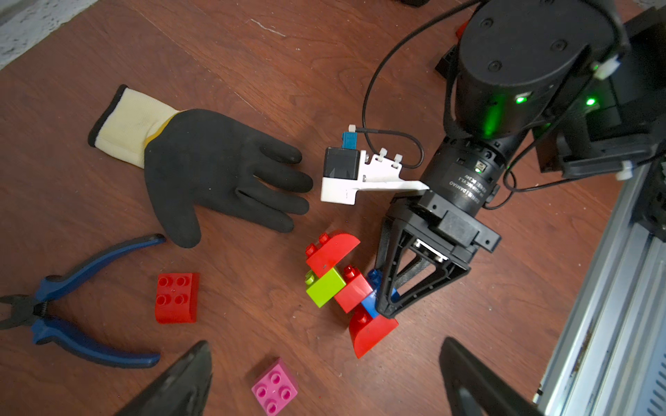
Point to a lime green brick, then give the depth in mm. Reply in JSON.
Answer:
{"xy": [325, 292], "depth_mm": 212}

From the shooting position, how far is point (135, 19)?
1.027ft

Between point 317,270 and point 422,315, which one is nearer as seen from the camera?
point 317,270

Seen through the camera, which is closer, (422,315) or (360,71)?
(422,315)

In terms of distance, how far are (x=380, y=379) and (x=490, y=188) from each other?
212 millimetres

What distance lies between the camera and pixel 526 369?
10.57 inches

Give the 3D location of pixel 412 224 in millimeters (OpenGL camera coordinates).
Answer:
(65, -9, -179)

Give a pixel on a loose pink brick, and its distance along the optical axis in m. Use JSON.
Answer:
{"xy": [275, 390], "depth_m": 0.222}

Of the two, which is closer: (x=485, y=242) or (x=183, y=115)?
(x=485, y=242)

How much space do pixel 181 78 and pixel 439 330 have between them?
43.0 centimetres

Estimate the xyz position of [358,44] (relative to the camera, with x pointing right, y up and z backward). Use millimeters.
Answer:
(44, 230, -339)

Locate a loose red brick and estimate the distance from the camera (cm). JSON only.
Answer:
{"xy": [176, 296], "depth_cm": 22.8}

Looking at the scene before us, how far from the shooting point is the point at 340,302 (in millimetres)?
213

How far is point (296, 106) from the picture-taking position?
0.31 m

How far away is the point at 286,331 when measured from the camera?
0.25 m

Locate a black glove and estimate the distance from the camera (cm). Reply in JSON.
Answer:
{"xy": [216, 169], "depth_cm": 25.6}

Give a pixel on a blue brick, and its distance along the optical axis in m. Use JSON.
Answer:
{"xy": [370, 301], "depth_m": 0.215}

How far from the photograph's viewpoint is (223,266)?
0.26 meters

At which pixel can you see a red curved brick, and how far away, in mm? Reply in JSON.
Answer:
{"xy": [332, 250], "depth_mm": 212}

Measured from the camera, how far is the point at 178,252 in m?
0.26

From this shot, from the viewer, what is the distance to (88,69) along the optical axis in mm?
292

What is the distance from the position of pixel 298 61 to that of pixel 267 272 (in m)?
0.27

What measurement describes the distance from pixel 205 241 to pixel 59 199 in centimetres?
16.4
